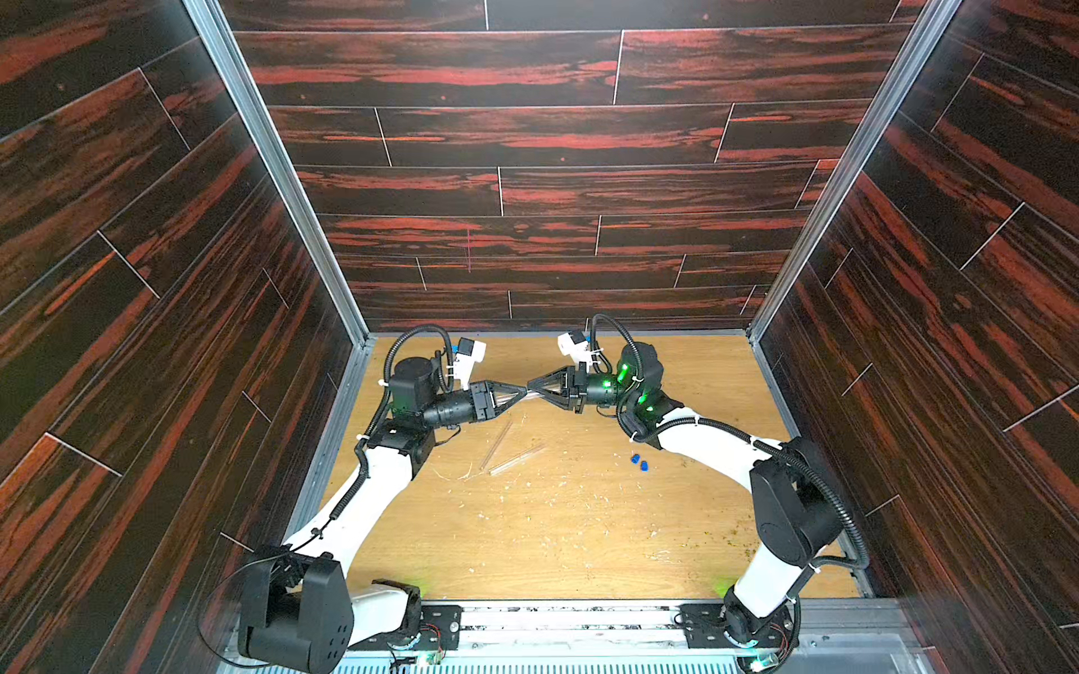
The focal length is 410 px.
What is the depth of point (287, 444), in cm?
90.8
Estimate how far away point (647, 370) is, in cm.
63.8
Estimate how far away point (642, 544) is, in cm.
84.9
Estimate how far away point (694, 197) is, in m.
0.916
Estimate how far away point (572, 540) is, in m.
0.851
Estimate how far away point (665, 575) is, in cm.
80.8
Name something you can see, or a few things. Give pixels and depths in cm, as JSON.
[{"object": "clear test tube", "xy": [506, 429], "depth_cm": 101.0}, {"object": "clear test tube", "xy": [538, 450], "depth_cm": 97.8}]
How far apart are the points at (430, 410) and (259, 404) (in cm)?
40.8
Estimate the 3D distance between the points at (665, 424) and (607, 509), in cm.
34.2
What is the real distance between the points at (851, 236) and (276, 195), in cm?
123.1
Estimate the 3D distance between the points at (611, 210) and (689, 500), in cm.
67.7
